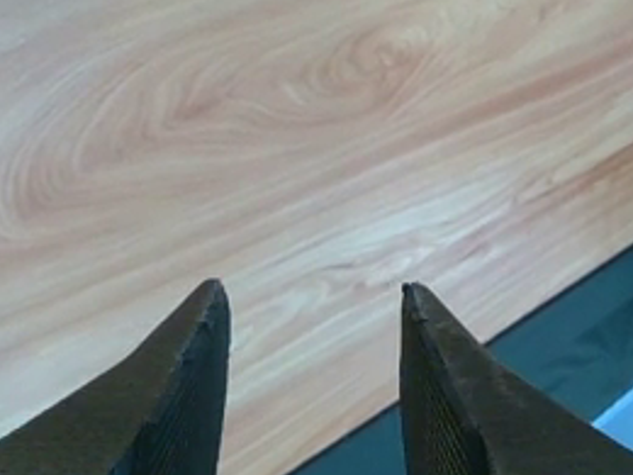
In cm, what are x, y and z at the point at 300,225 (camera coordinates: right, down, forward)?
(-0.5, -0.5, 32.6)

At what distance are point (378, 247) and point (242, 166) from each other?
0.278 feet

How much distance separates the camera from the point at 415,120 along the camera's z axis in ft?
1.129

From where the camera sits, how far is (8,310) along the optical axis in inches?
10.23

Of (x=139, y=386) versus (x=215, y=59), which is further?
(x=215, y=59)

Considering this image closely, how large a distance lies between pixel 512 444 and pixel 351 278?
27.2cm

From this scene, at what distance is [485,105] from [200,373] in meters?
0.279

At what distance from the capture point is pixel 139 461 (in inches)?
3.23

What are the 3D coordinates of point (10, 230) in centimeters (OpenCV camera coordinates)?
(-8.0, -0.2, 24.9)

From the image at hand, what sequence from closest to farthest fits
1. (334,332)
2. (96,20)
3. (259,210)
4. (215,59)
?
1. (96,20)
2. (215,59)
3. (259,210)
4. (334,332)

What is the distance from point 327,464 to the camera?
40.0cm

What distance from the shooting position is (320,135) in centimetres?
31.4

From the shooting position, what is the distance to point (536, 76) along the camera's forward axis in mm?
387

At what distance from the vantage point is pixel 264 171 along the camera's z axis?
304 mm

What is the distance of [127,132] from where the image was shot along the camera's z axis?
0.856 feet

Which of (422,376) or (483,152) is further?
(483,152)

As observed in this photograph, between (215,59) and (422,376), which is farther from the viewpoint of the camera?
(215,59)

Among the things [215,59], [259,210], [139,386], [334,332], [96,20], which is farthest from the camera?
[334,332]

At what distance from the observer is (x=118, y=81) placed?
252mm

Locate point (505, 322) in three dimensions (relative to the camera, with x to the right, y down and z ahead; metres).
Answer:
(0.090, 0.040, 0.456)

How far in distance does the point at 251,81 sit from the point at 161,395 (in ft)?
0.641

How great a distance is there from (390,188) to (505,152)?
6.7 centimetres

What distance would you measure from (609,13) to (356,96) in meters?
0.150
